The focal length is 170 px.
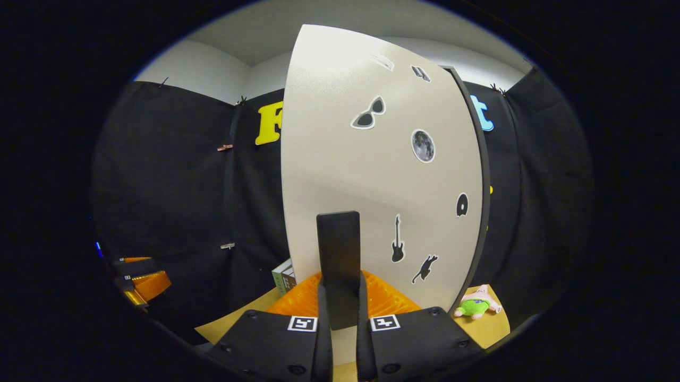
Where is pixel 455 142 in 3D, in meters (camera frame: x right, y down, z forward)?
(0.110, -0.058, 0.132)

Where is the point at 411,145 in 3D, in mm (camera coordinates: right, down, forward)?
(62, -50, 135)

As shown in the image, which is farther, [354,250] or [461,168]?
[461,168]

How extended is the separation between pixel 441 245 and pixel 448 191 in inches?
2.48

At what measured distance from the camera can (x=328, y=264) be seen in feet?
0.347

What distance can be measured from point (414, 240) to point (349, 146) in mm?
112

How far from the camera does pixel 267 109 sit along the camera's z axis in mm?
820

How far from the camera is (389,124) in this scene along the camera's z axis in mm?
132

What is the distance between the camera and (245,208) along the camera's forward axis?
0.855 m

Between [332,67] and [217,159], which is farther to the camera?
[217,159]

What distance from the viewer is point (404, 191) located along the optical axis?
139mm

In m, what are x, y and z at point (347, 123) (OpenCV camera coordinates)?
(0.005, -0.068, 0.131)

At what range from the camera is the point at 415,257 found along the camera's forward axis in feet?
0.476

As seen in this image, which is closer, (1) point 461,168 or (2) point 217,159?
(1) point 461,168

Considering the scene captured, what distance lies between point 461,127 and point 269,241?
99.3 centimetres

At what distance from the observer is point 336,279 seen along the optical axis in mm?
106

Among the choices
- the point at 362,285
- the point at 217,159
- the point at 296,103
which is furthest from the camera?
the point at 217,159

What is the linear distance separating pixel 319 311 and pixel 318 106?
0.555 feet

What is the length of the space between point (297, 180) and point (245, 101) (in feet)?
3.659

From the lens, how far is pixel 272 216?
873 mm

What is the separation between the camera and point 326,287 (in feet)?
0.341

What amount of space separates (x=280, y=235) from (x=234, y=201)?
349 millimetres

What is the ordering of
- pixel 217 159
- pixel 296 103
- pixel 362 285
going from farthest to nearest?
pixel 217 159 → pixel 296 103 → pixel 362 285
